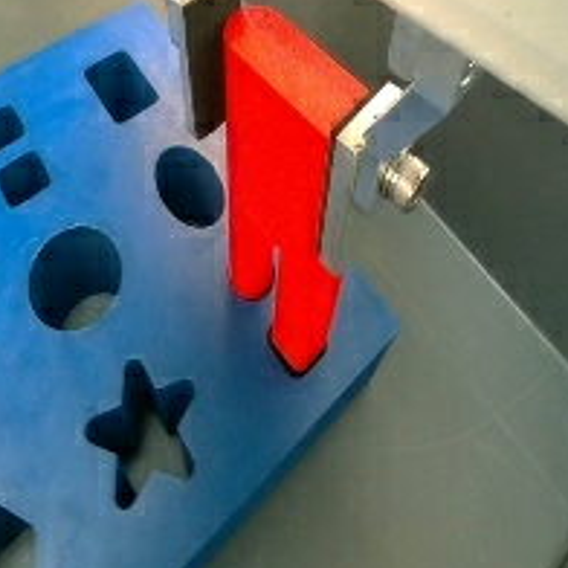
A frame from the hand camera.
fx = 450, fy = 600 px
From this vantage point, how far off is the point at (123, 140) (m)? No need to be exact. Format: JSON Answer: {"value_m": 0.24}
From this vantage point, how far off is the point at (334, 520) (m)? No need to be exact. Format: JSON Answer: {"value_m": 0.23}
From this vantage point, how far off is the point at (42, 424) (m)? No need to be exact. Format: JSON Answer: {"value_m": 0.18}
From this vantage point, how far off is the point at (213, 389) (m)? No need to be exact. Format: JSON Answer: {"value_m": 0.19}
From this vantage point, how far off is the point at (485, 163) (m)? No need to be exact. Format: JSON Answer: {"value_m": 0.28}
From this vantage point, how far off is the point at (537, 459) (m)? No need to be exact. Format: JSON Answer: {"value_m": 0.25}
